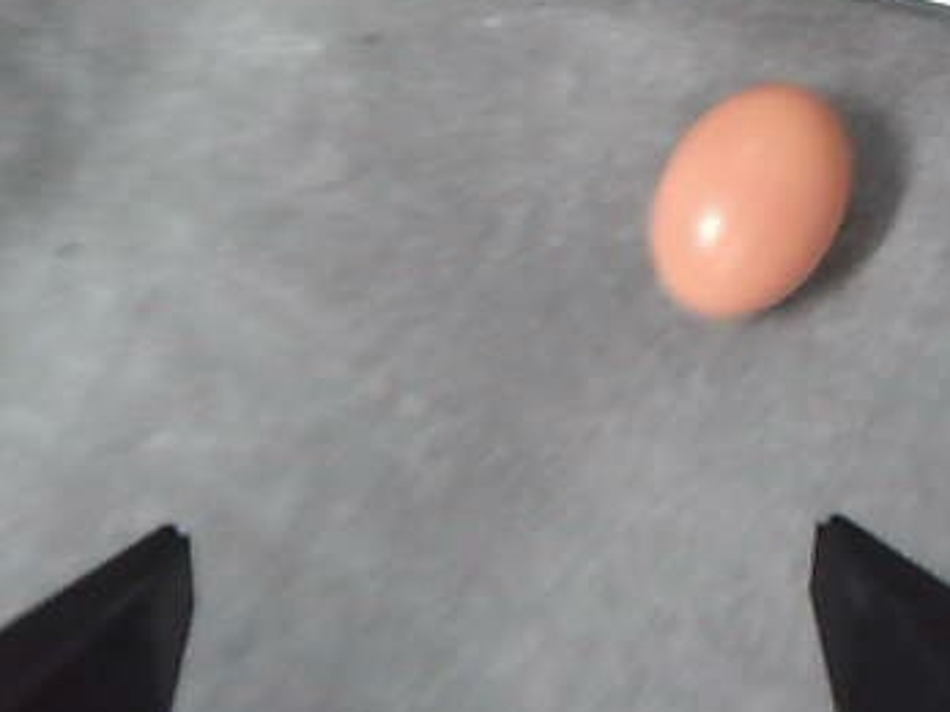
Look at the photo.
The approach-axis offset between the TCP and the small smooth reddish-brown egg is 0.165 meters.
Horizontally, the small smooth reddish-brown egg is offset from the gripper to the right.
